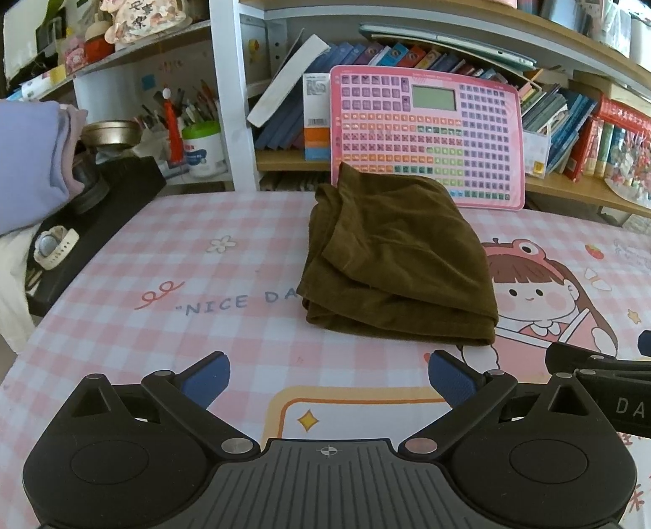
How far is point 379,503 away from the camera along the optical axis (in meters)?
0.04

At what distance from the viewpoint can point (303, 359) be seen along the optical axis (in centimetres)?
24.4

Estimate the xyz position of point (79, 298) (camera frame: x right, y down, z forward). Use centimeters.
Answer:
(-31.4, 4.0, 30.7)

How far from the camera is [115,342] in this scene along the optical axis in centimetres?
25.5

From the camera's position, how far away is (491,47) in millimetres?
337

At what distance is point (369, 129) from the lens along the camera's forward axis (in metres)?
0.42

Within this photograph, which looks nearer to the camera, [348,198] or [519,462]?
[519,462]

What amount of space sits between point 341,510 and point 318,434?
0.560ft

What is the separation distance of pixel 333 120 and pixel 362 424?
15.32 inches

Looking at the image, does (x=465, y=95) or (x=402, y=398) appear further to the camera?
(x=465, y=95)

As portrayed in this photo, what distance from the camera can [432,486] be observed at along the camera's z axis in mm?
44

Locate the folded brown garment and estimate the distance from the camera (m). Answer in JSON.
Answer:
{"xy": [396, 261], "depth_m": 0.263}

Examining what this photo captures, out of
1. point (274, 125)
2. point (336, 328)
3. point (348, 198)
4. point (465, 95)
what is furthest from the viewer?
point (274, 125)

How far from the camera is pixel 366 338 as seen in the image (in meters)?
0.26

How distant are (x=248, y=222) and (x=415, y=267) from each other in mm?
249

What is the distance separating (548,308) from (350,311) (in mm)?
219

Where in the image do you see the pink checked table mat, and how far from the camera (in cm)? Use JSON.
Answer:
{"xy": [169, 257], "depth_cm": 36.4}

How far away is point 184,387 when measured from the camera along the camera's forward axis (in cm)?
8.9

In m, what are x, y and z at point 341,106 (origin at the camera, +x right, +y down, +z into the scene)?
(0.023, -0.229, 0.415)
